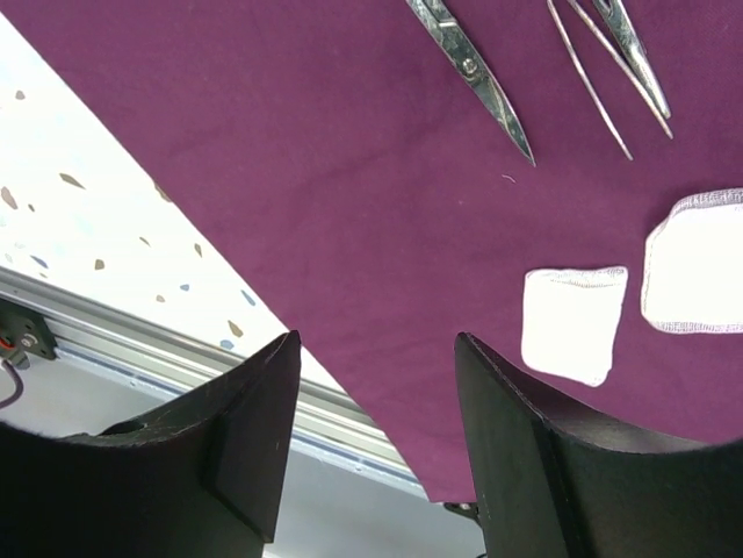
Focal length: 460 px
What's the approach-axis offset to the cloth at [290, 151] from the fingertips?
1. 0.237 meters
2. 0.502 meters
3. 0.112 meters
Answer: 3
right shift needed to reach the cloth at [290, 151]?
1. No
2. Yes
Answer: 1
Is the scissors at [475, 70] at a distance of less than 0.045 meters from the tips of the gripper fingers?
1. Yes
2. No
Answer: 2
